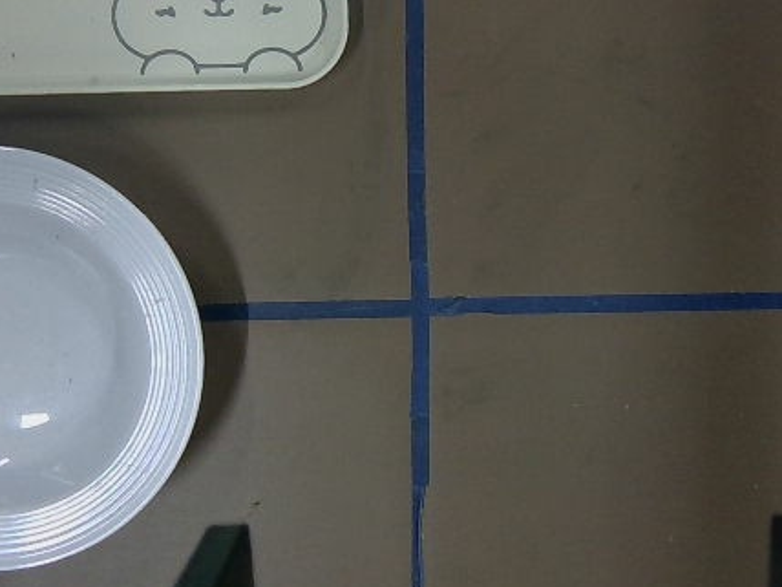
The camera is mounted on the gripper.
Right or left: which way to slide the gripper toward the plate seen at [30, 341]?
left
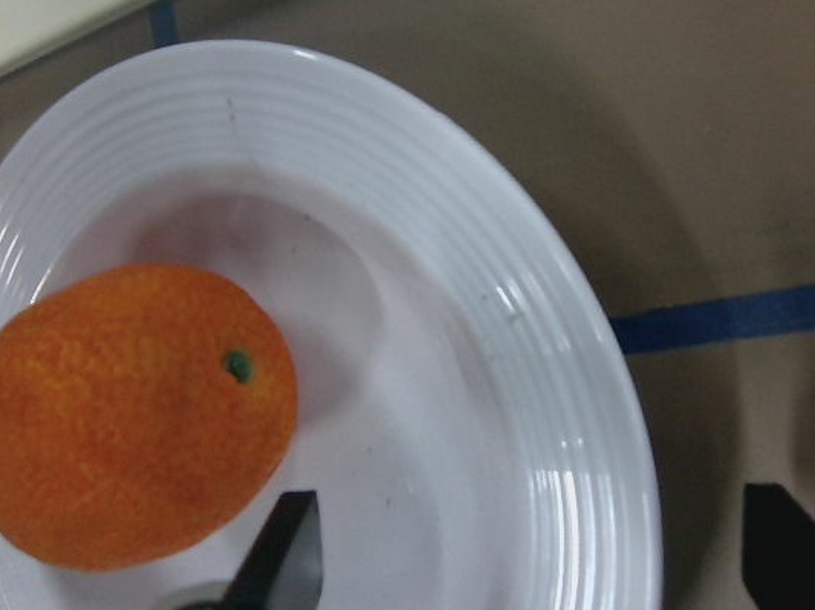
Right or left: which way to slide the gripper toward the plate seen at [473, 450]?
left
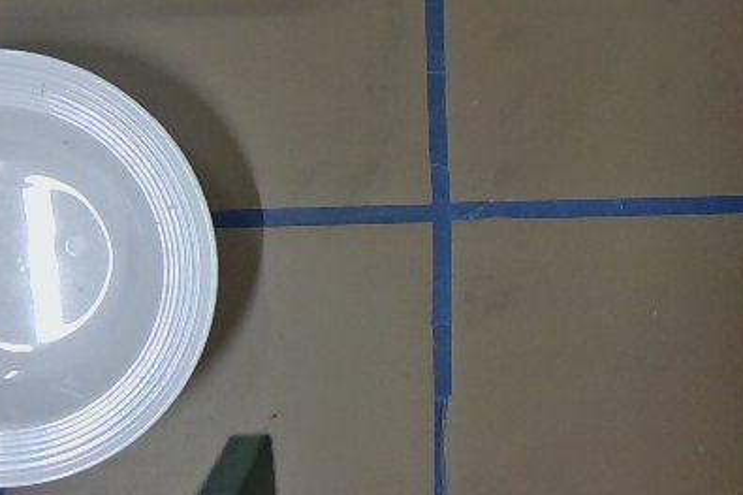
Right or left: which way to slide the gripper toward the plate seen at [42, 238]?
left
